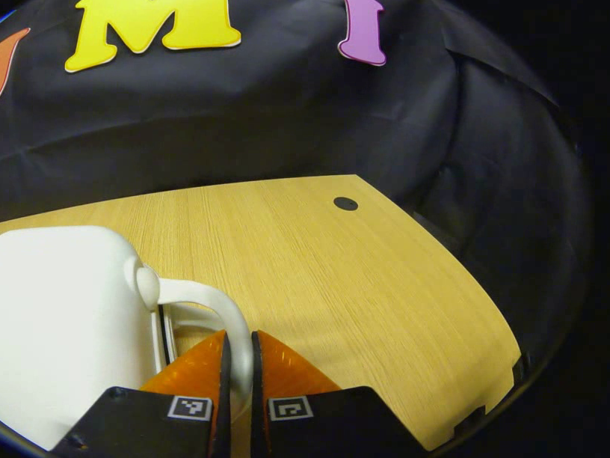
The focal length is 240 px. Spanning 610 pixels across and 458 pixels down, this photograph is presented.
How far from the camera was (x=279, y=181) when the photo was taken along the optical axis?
0.531 m

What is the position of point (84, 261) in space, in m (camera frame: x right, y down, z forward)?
(-0.142, 0.025, 0.105)

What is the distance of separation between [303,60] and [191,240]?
0.452 meters

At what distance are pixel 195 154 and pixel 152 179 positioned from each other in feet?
0.351

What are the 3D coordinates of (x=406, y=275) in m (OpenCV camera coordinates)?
(0.163, 0.079, 0.346)

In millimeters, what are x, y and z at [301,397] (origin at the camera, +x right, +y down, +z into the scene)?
(4, 71, 69)

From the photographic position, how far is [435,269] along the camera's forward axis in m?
0.368

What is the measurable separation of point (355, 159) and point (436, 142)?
303 mm

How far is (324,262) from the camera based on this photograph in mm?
340

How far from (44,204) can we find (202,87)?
0.454 meters

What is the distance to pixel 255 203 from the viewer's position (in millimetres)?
446

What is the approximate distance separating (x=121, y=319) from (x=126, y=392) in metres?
0.071

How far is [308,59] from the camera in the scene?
0.372 meters

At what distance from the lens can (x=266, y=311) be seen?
25.5 centimetres

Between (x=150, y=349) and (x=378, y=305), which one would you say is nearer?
(x=150, y=349)

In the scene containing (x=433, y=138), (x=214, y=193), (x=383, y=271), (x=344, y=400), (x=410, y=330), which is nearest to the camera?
(x=344, y=400)

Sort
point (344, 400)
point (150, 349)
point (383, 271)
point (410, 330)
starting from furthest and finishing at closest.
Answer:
point (383, 271)
point (410, 330)
point (150, 349)
point (344, 400)

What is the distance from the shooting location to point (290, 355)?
0.360 ft

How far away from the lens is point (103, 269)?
0.356ft

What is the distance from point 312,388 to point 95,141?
506 millimetres

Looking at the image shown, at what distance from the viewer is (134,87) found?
26.0cm

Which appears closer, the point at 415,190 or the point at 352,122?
the point at 352,122

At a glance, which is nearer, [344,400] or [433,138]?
[344,400]
